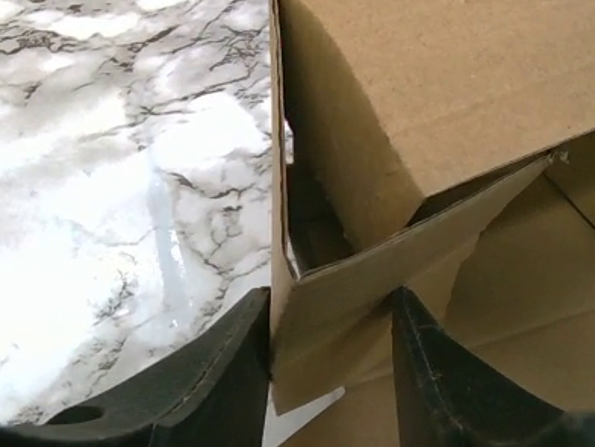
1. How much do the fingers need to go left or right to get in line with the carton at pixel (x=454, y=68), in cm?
I'd say 2.3 cm right.
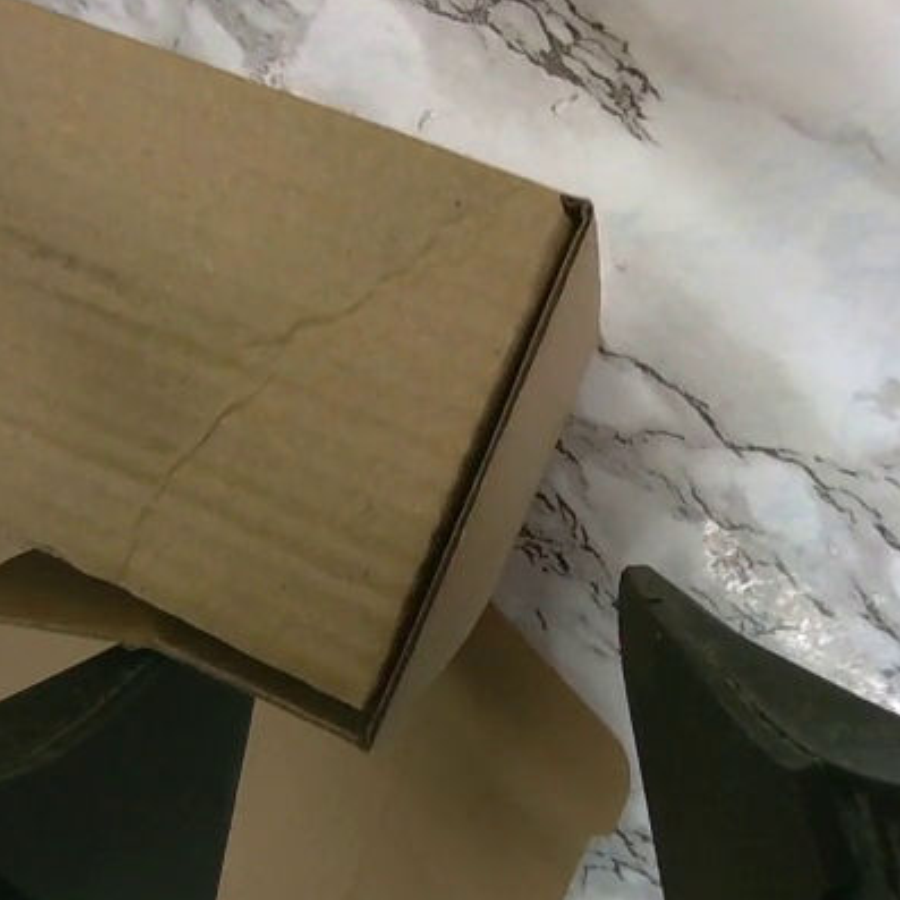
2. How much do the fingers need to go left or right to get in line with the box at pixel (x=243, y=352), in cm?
I'd say 1.8 cm left.
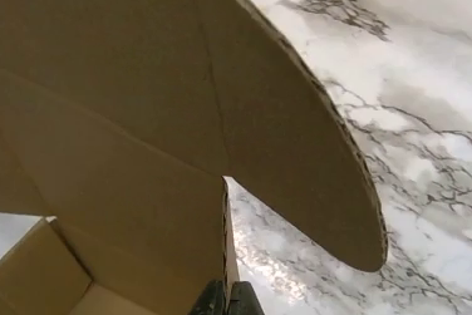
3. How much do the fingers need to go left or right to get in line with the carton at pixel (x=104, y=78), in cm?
I'd say 2.7 cm left.
